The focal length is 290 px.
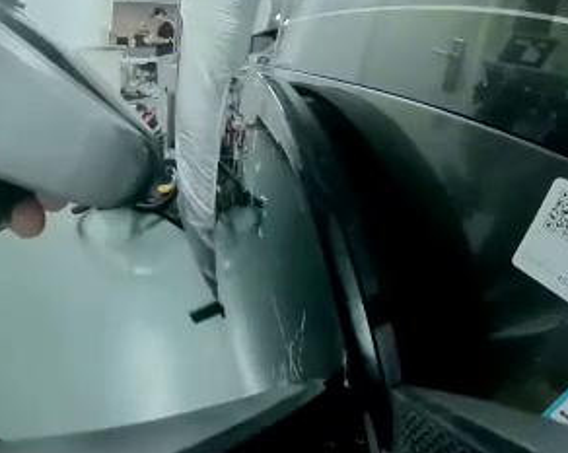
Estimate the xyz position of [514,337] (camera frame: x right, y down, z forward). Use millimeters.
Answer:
(79, 40, 78)

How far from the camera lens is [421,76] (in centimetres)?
11.0

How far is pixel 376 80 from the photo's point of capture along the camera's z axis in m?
0.137

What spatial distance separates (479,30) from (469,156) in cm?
4.9

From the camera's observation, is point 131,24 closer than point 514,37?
No

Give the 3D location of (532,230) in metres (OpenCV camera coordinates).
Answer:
(0.078, 0.000, 0.072)

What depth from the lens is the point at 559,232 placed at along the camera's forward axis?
6.4 cm

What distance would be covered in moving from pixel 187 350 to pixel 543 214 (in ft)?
2.972

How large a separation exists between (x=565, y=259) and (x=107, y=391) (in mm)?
952

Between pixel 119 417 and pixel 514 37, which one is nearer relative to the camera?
pixel 514 37

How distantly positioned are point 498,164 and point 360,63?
0.100m

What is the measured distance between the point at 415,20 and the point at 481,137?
67mm

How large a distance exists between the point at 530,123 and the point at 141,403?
2.955 ft

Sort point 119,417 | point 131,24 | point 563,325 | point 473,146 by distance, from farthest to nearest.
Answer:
1. point 131,24
2. point 119,417
3. point 473,146
4. point 563,325

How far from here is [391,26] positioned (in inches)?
4.83

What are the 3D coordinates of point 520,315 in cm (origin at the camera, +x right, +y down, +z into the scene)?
(7.9, 3.1, 7.6)

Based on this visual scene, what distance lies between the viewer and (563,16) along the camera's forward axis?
0.176ft

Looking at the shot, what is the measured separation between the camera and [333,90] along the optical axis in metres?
0.172

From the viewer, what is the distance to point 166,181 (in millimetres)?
1501

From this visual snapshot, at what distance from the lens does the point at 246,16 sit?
0.668 meters

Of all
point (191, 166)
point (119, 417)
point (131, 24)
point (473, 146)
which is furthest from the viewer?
point (131, 24)

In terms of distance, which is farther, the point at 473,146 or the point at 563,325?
the point at 473,146

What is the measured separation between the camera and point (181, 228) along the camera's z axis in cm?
133.9
